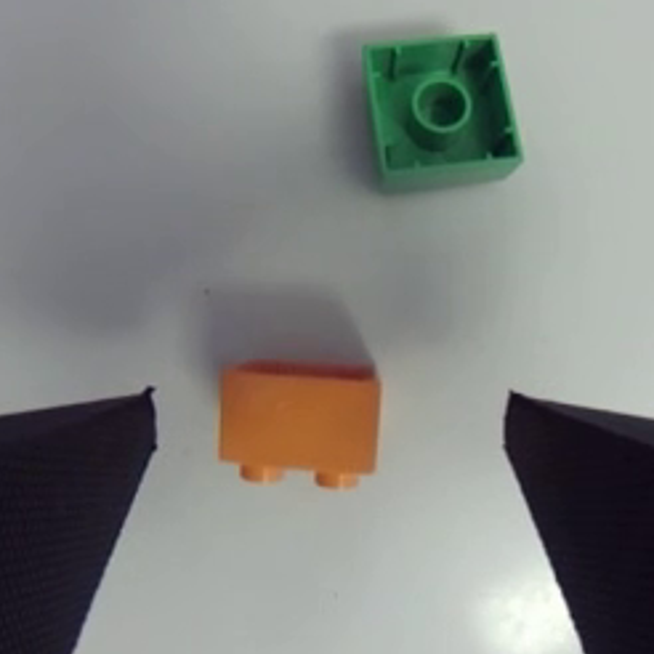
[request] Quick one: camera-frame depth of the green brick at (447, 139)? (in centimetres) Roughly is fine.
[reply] 13 cm
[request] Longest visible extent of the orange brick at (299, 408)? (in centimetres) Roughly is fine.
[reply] 3 cm
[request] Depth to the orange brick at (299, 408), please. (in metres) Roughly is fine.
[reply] 0.12 m
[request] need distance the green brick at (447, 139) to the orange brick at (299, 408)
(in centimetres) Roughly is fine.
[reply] 7 cm
